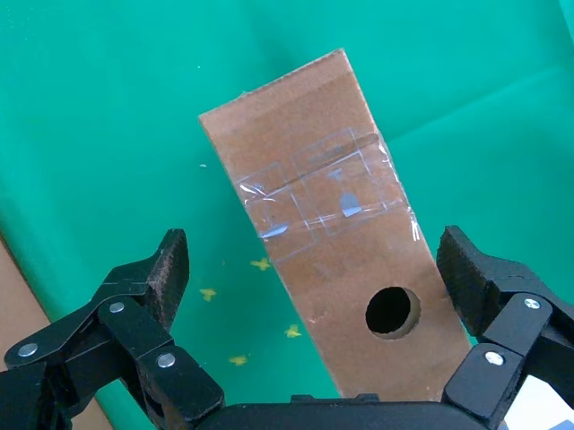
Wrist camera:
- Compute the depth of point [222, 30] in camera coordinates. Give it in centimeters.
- About 23.8 centimeters from the camera.
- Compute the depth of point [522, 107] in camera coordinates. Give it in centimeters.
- About 26.1 centimeters from the camera.
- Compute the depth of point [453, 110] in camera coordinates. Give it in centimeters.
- About 26.1 centimeters from the camera.
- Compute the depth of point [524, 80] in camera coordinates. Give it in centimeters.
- About 25.8 centimeters from the camera.
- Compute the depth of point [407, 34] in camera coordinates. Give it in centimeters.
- About 24.9 centimeters from the camera.
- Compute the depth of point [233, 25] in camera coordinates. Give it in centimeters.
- About 23.8 centimeters from the camera.
